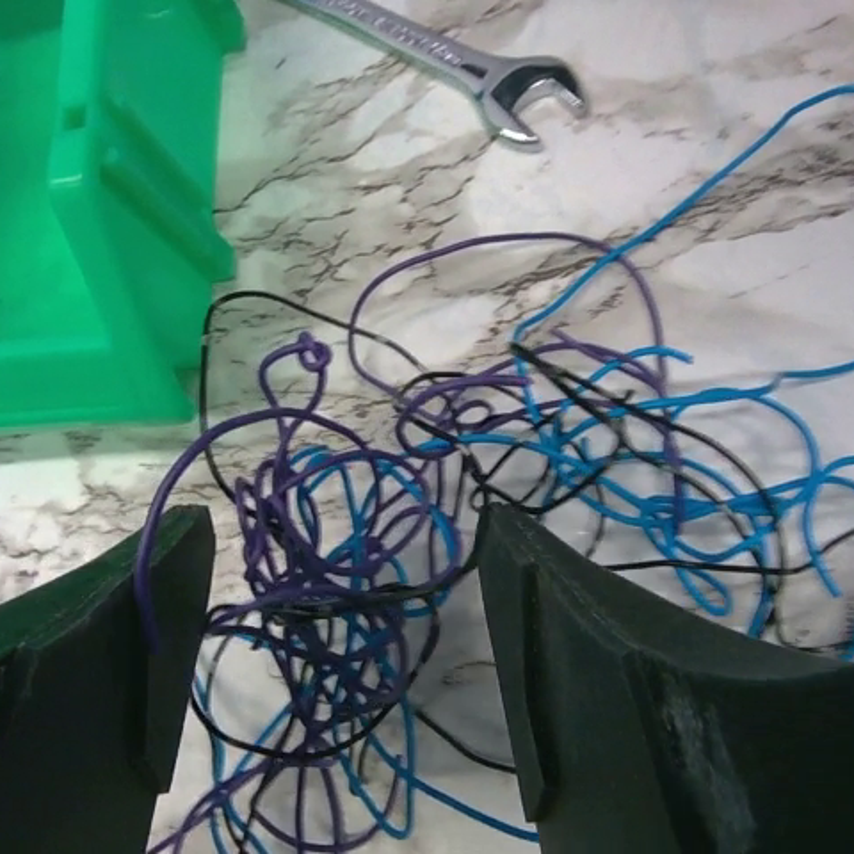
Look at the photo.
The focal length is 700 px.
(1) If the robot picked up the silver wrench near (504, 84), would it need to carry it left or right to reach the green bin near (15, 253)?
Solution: left
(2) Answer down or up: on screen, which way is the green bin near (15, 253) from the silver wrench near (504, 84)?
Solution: down
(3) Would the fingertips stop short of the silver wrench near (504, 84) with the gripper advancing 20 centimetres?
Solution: No.
